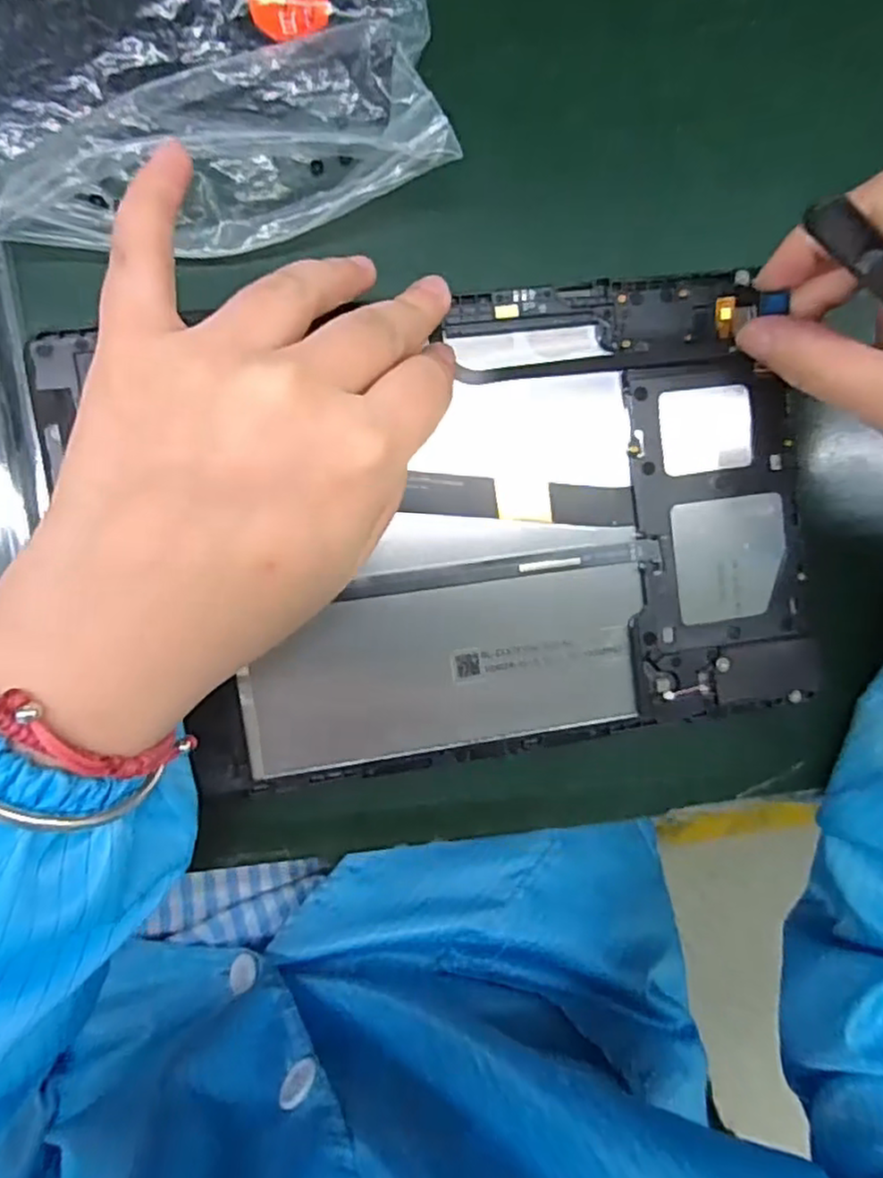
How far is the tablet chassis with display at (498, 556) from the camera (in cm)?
22.2
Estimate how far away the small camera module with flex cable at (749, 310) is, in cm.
21.5
